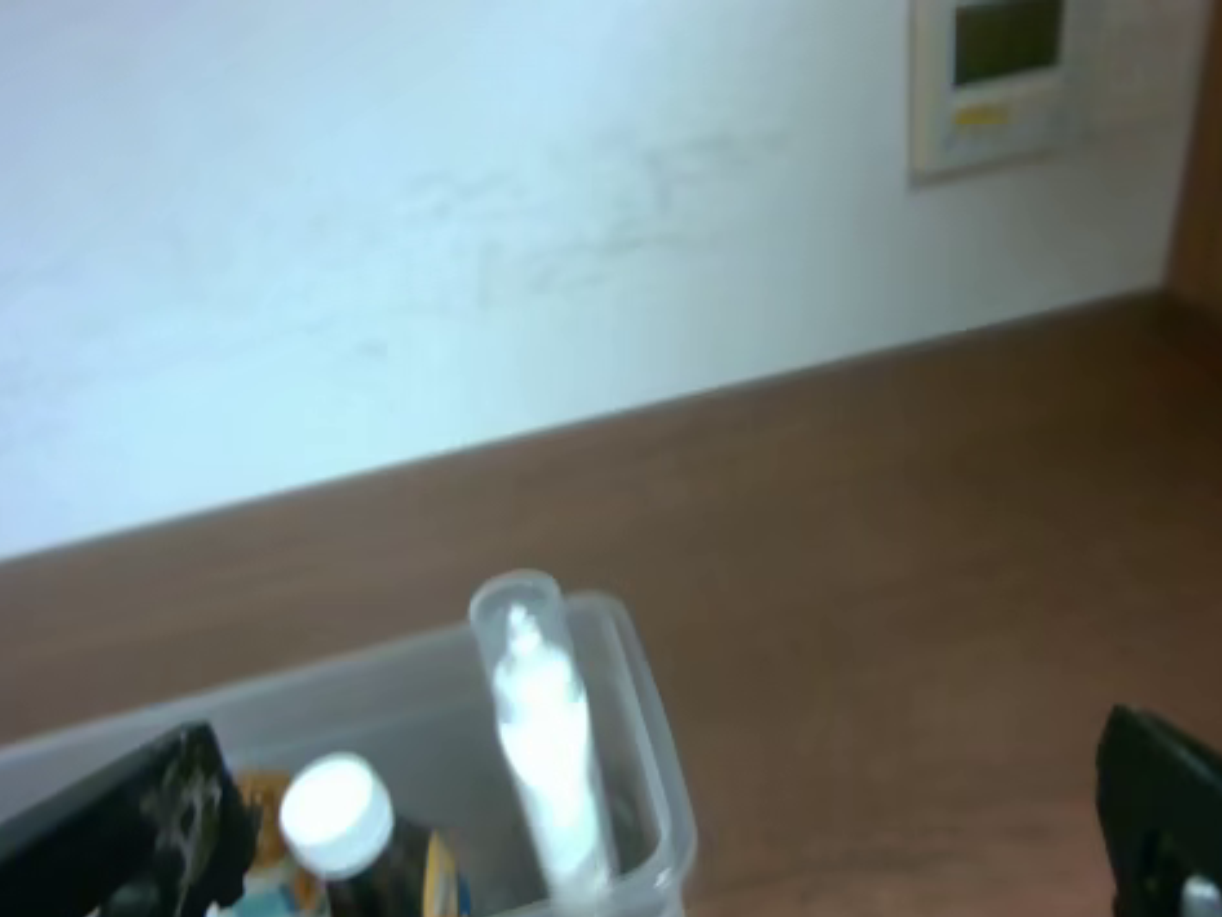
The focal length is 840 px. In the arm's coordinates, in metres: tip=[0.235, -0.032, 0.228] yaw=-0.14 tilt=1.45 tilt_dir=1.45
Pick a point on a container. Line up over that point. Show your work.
Container: pixel (391, 701)
Spot straight below the gripper: below the image
Error right in the image ≈ -0.125 m
Error up in the image ≈ 0.173 m
Image right, in the arm's axes = (cos(yaw), sin(yaw)) = (cos(-0.14), sin(-0.14)) = (0.990, -0.140)
Image up, in the arm's axes = (-sin(yaw), cos(yaw)) = (0.140, 0.990)
Move = error right × image right + error up × image up = -0.125 × (0.990, -0.140) + 0.173 × (0.140, 0.990) = (-0.100, 0.189) m
Goal = tip + move = (0.235, -0.032) + (-0.100, 0.189) = (0.135, 0.157) m
Distance to move = √((-0.100)² + 0.189²) = 0.214 m
Already lined up (within 0.02 m)? 0.214 ≥ 0.02, so no
